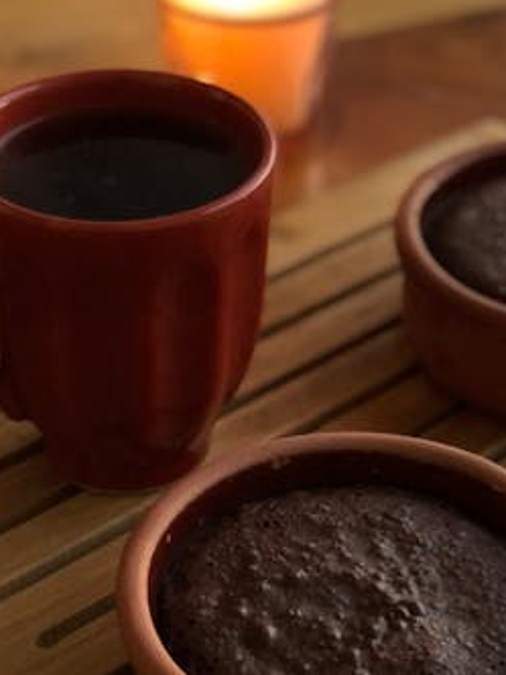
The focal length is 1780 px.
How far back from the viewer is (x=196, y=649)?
21.7 inches

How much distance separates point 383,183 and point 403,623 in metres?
0.39

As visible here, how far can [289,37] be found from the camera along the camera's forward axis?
3.10 ft

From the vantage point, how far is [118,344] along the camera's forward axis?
25.3 inches

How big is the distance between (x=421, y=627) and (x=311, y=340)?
0.83 ft

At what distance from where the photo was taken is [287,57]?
0.95 meters

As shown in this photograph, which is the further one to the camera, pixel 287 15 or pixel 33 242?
pixel 287 15

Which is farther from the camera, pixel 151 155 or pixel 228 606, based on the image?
pixel 151 155

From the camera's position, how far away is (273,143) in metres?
0.66

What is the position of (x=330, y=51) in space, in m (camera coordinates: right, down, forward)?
(0.04, -0.16, 1.00)

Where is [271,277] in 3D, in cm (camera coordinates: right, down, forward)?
(1, -3, 83)

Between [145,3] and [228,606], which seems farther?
[145,3]

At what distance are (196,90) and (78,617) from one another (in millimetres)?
205

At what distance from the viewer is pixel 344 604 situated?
557 mm

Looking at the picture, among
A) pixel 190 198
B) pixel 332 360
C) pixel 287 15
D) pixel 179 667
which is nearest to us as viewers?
pixel 179 667

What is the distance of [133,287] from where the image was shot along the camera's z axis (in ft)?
2.05

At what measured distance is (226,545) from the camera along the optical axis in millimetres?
588

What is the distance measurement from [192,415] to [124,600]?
132 millimetres

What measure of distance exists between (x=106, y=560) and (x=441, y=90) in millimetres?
453

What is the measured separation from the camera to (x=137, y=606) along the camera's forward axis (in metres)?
0.55

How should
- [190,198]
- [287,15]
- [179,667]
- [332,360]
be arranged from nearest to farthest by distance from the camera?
[179,667], [190,198], [332,360], [287,15]

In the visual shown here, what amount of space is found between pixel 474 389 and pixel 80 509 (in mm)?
170

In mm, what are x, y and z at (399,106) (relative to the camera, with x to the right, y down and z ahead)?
(83, -130, 1002)
